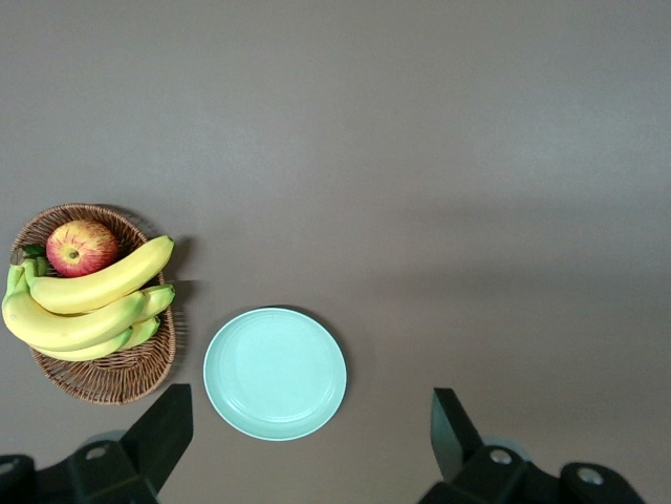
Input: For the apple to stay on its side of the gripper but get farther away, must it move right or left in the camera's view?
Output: left
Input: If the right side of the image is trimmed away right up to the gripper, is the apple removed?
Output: no
